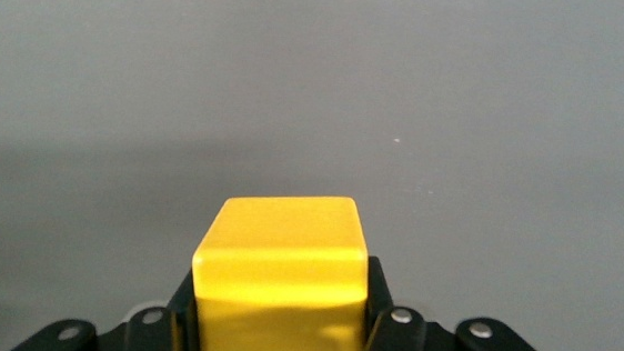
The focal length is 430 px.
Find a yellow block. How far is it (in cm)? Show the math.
Pixel: (280, 263)
Edges: (197, 297), (365, 297)
Size in the image = 365 − 197 = 168 px
Physical size ≈ 4.6 cm
Distance = focal length × physical size ÷ size in the image = 430 × 4.6 ÷ 168 = 11.8 cm
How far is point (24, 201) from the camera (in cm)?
57.5
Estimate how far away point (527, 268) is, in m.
0.598
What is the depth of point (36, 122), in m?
0.546
